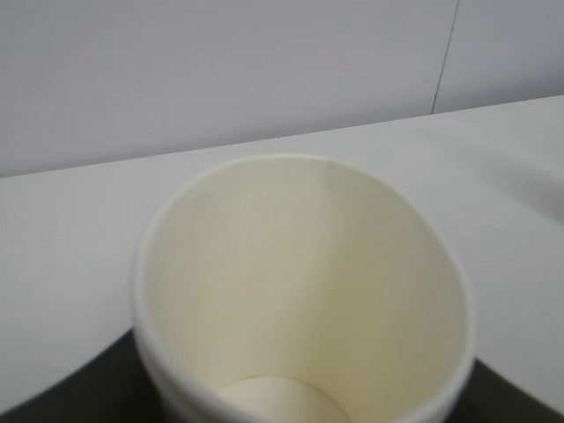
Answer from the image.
### Report the depth value at the spot at pixel (219, 16). In inches, please. Digits only.
11.8

### How far is the spot at pixel (81, 315) from me, looking through this camera in inches? Digits only.
7.0

### Say whether the spot at pixel (510, 53) is located less than 12 in from the camera that shot this.
No

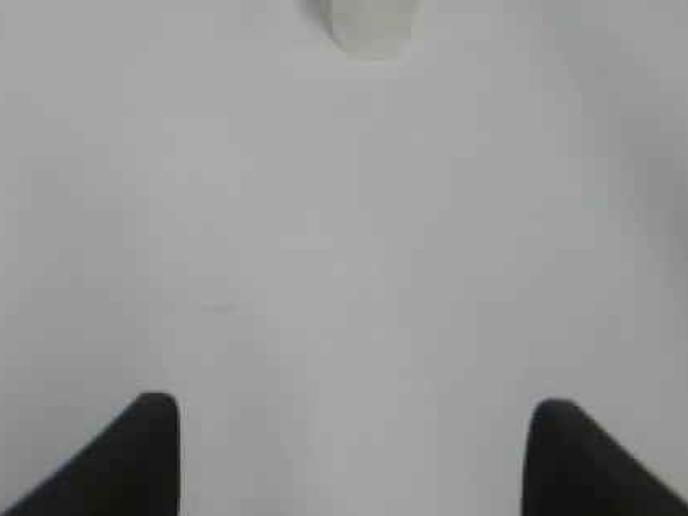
### Report the depth value at the spot at pixel (467, 82). In inches, please. Digits only.
20.4

### How far is the spot at pixel (411, 279) from me, looking through this camera in inches? Digits only.
16.6

### Say whether the spot at pixel (282, 53) is located less than 10 in from the camera that shot this.
No

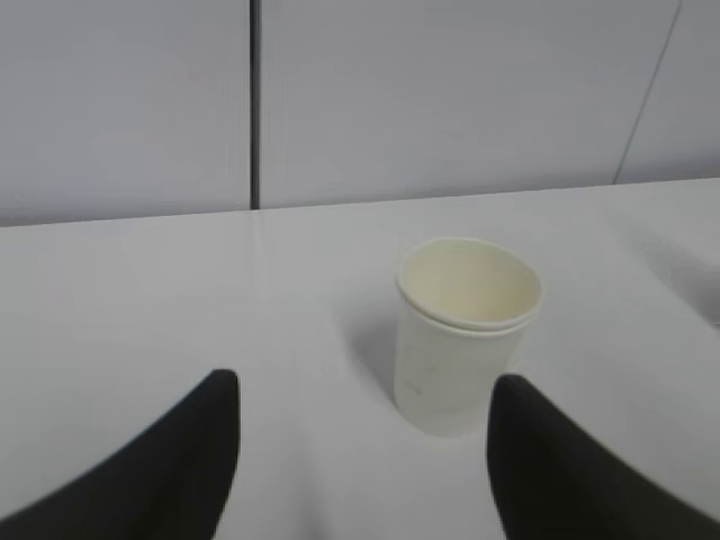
### Report the depth value at the spot at pixel (366, 505). In inches, please. Digits only.
10.2

### How far is the spot at pixel (125, 257) from me, looking through this camera in inches? Digits only.
16.2

### Say whether the spot at pixel (240, 225) is located less than 23 in from the camera that shot this.
Yes

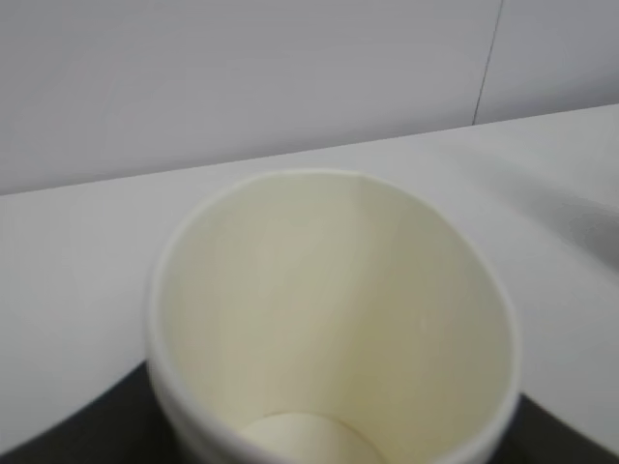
### Report the depth value at the spot at pixel (132, 347). In inches, please. Digits only.
7.0

### How far is the spot at pixel (456, 109) from me, looking through this camera in inches? Digits only.
17.4

### Say whether the spot at pixel (280, 192) is located less than 8 in from the camera that shot this.
Yes

